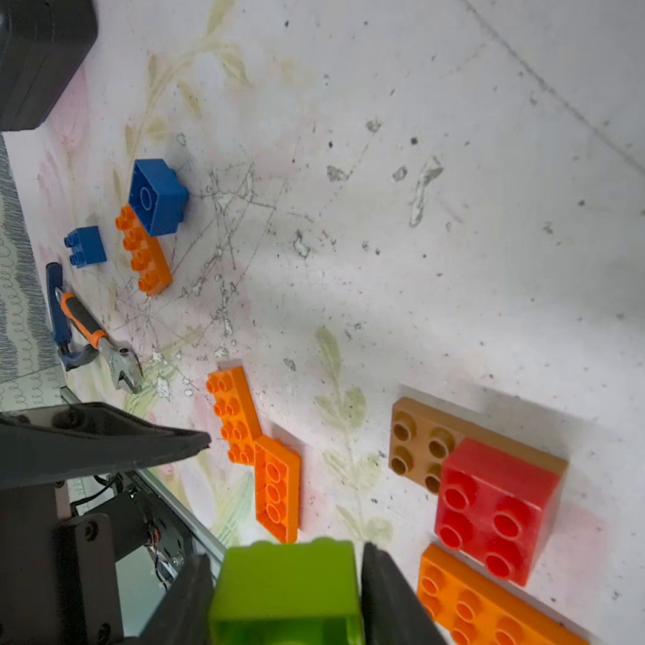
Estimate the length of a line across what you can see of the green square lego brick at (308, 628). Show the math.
Physical span ≈ 3.0 cm
Edge pixels: (211, 635), (362, 625)
Apparent span = √((362 − 211)² + (635 − 625)²) = 151 px
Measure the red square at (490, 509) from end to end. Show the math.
Physical span ≈ 3.6 cm
Edge pixels: (471, 557), (513, 456)
Apparent span = √((513 − 471)² + (557 − 456)²) = 109 px
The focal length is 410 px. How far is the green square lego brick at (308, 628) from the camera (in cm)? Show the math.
Distance = focal length × physical span ÷ apparent span = 410 × 3.0 ÷ 151 = 8.1 cm
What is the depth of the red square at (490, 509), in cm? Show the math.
Distance = focal length × physical span ÷ apparent span = 410 × 3.6 ÷ 109 = 13.5 cm
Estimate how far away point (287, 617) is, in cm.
8.1
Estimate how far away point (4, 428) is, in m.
0.13
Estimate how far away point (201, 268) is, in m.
0.27
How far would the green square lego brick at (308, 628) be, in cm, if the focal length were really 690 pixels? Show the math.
Distance = focal length × physical span ÷ apparent span = 690 × 3.0 ÷ 151 = 13.7 cm
